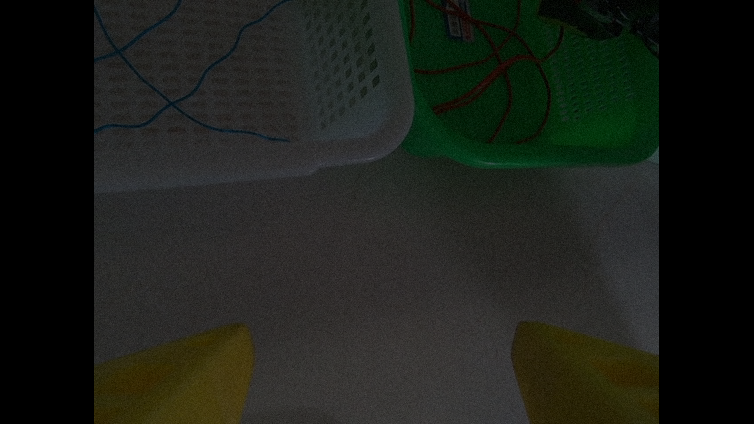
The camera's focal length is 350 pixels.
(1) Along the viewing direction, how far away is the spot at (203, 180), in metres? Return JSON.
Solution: {"result_m": 0.152}
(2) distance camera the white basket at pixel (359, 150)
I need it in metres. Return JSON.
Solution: {"result_m": 0.181}
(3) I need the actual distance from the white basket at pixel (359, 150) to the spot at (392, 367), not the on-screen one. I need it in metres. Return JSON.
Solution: {"result_m": 0.182}
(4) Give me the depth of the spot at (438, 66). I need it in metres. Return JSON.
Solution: {"result_m": 0.338}
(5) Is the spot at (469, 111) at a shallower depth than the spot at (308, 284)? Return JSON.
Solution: {"result": false}
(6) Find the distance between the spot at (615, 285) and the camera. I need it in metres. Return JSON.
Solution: {"result_m": 0.381}
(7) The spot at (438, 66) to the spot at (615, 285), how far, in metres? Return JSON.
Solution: {"result_m": 0.307}
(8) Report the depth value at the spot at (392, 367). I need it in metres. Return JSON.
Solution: {"result_m": 0.274}
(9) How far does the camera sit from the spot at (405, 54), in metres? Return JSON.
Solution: {"result_m": 0.201}
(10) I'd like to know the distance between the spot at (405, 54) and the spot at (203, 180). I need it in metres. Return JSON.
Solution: {"result_m": 0.131}
